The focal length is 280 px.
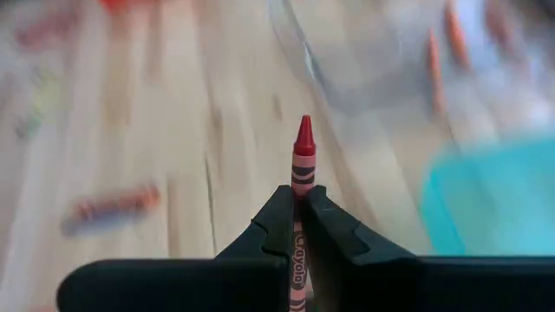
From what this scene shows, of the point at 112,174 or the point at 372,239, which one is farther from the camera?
the point at 112,174

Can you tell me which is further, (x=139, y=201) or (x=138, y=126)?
(x=138, y=126)

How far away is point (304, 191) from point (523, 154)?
234 mm

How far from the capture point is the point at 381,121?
26.6cm

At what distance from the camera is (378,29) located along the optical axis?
311mm

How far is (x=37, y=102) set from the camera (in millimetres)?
373

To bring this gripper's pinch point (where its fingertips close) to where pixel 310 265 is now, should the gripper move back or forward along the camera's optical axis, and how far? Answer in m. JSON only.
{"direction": "back", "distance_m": 0.018}

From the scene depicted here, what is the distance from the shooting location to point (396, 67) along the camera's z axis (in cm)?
28.7

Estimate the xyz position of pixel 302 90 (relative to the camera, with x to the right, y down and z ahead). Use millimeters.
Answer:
(28, -67, 299)

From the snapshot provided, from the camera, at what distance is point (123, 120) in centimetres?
33.1

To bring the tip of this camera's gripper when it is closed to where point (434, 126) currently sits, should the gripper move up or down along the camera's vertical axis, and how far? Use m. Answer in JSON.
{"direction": "up", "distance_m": 0.044}

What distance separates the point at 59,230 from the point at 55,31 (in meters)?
0.327

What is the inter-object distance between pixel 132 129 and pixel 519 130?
1.260ft

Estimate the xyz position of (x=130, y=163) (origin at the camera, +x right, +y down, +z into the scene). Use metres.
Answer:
(-0.157, 0.011, 0.305)

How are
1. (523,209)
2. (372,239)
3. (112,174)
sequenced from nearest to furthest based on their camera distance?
(372,239) → (523,209) → (112,174)

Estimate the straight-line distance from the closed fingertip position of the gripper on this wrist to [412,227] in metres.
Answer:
0.158

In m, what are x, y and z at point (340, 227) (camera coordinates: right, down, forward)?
(0.017, 0.019, 0.073)

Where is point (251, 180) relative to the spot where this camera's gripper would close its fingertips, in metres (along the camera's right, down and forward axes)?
(-0.034, 0.007, 0.160)

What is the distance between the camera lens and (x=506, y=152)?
23.3 centimetres

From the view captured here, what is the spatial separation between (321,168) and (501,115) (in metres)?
0.165

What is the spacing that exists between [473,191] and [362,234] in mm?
211

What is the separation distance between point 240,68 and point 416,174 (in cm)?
21.8

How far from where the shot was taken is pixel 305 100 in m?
0.293

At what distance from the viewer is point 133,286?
0.110ft

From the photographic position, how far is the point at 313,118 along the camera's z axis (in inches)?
11.14

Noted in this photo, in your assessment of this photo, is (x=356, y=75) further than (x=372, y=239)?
Yes

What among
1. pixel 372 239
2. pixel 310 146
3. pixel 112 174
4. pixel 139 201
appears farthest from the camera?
pixel 112 174
